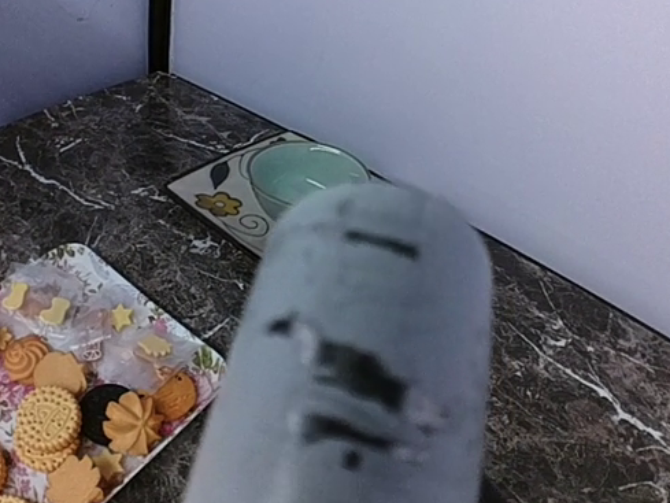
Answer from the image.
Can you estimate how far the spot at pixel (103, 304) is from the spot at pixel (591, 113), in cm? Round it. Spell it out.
fifty centimetres

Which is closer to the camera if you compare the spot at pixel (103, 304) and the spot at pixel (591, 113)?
the spot at pixel (103, 304)

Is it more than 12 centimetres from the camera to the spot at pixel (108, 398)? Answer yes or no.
yes

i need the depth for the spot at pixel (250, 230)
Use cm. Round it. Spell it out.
forty-six centimetres

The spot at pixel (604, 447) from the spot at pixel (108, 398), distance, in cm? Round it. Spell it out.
forty centimetres

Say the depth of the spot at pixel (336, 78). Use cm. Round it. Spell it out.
fifty-nine centimetres

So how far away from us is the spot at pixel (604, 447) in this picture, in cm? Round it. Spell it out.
thirty-four centimetres

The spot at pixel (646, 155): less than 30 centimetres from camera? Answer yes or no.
no

